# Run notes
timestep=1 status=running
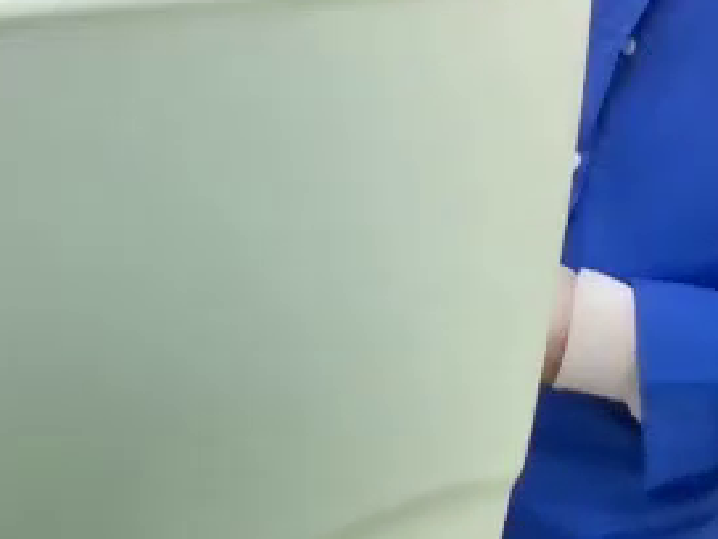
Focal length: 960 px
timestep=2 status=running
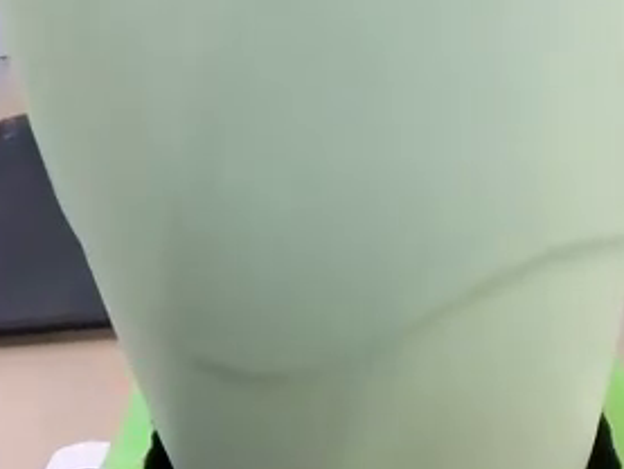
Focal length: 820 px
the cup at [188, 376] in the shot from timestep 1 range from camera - 6.3 cm
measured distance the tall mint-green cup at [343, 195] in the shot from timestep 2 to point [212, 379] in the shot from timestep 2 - 3.0 cm
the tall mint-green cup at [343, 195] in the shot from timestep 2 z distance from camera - 6.8 cm
